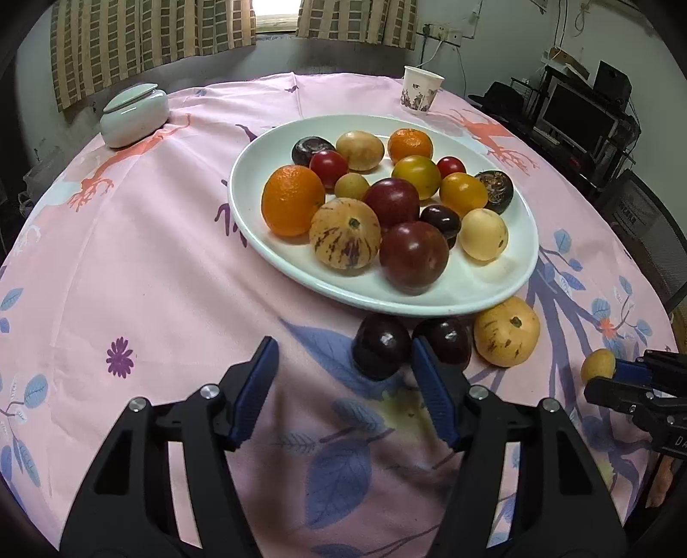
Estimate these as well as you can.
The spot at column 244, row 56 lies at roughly 71.4 cm from the camera.
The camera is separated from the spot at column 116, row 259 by 15.5 cm.
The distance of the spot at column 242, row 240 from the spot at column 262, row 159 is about 8.3 cm.
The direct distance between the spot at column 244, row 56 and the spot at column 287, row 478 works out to 118.3 cm.
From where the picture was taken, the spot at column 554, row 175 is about 30.7 cm away.
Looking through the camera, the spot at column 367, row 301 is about 12.0 cm away.
